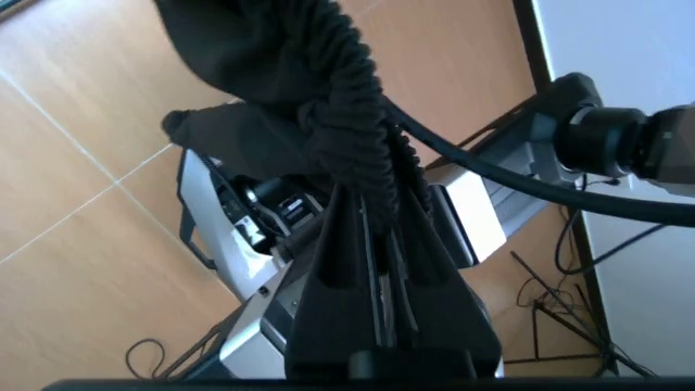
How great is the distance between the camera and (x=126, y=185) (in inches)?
41.62

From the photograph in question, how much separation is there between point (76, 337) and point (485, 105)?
170.9 cm

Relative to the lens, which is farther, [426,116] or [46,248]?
[426,116]

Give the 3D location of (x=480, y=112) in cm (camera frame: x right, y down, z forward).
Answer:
(58.9, -35.8, 152.0)

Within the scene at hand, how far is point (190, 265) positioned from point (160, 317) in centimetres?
19.9

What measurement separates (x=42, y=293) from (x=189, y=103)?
2.296 ft

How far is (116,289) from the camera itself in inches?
43.18

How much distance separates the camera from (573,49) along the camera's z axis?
1390mm

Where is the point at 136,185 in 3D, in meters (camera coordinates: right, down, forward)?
(-0.623, -0.032, 1.067)

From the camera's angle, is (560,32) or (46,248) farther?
(560,32)

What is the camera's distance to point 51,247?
39.92 inches

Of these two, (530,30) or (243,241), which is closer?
(243,241)

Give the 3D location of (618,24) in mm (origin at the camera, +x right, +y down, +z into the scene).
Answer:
(940, -585, 1201)

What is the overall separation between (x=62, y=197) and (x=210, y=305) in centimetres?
54.9

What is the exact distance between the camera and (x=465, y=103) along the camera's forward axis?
4.859 ft

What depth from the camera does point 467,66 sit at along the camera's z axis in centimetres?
144.2

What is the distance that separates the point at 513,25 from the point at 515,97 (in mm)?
295

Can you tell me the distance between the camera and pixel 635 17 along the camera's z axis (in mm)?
1150

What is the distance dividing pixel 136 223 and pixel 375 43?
3.270ft

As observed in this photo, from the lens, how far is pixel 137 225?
108.7cm

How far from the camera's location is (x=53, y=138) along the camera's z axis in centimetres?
98.1
